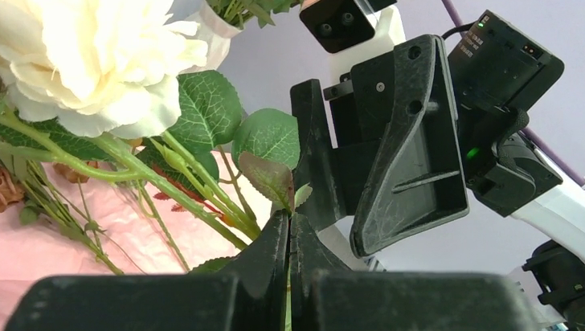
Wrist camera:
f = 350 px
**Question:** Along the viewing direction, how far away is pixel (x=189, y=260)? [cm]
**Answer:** 50.1

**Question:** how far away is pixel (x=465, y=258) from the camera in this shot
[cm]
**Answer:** 79.5

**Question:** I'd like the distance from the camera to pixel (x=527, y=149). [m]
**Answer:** 0.294

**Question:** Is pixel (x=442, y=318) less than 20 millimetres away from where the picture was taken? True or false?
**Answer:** false

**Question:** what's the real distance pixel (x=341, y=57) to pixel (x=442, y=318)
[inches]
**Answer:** 9.3

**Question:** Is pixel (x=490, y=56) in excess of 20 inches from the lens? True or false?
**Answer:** false

